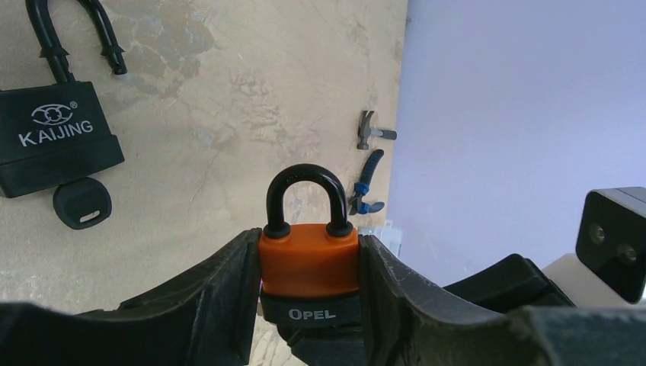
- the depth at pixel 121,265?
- It's 227mm away.
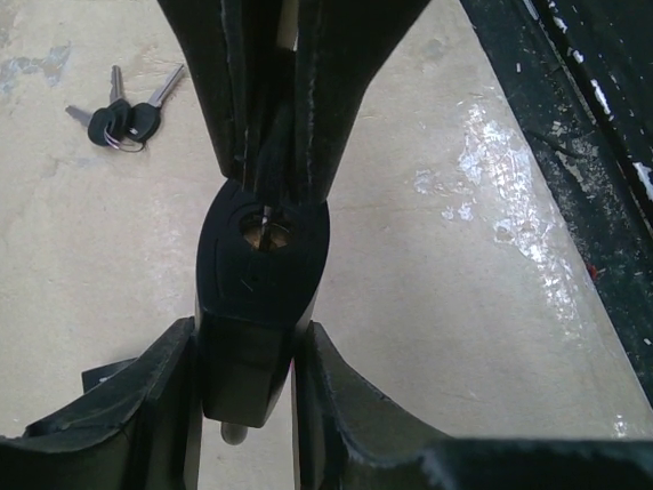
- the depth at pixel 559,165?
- It's 260mm away.
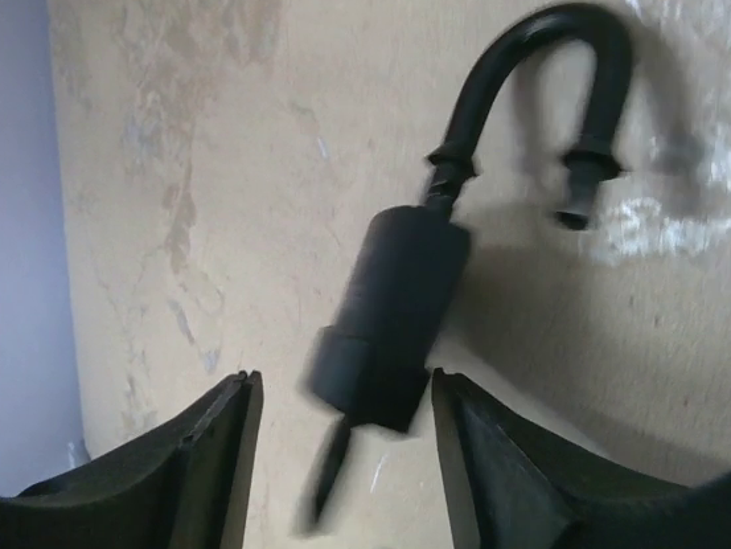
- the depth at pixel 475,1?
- It's 148mm away.
